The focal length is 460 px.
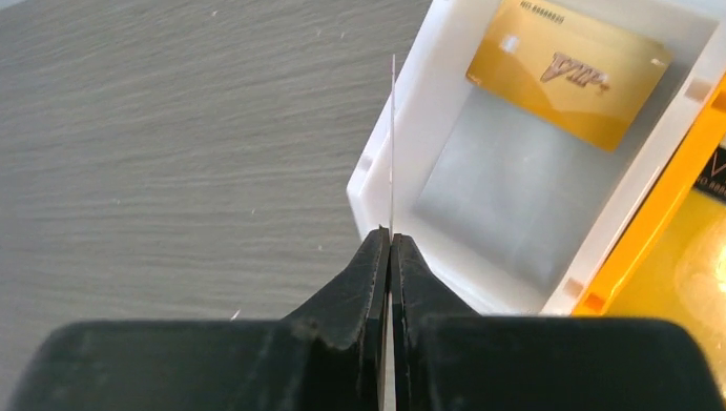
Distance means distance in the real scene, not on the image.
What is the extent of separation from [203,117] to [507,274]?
0.283 m

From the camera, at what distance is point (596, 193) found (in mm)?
243

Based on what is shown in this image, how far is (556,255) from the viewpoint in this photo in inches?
10.09

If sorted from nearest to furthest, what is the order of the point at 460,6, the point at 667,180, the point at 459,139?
the point at 667,180, the point at 460,6, the point at 459,139

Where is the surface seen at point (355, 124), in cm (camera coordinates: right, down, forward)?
(-0.5, -5.7, 32.2)

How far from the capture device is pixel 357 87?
0.319 metres

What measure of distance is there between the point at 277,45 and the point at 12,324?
486 millimetres

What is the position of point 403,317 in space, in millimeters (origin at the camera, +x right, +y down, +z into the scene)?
(7, 20, 80)

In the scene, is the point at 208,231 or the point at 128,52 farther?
the point at 128,52

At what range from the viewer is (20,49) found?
0.538 m

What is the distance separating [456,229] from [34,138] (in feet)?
1.643

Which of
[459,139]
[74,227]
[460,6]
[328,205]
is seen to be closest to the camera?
[460,6]

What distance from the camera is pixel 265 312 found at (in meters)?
0.372

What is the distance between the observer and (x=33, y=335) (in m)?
0.547

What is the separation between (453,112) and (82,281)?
43.5 centimetres

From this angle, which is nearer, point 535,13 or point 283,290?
point 535,13

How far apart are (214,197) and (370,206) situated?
0.197 meters

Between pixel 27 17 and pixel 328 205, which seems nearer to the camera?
pixel 328 205

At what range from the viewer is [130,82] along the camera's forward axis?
443 mm

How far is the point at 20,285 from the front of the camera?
0.557 m

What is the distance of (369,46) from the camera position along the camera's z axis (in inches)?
12.33

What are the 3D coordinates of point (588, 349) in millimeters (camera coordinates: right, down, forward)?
(16, 10, 32)

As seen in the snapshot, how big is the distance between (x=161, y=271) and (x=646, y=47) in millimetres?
416
